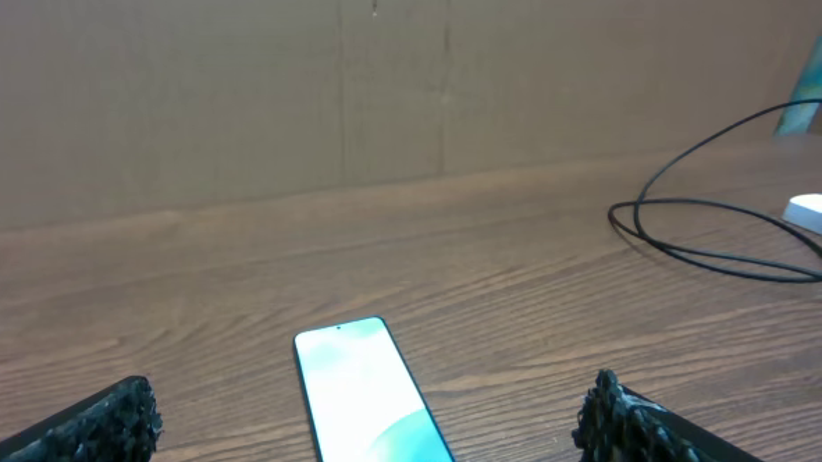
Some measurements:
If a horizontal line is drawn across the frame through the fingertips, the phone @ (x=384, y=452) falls below it.
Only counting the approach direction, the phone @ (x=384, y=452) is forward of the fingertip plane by 11.4 centimetres.
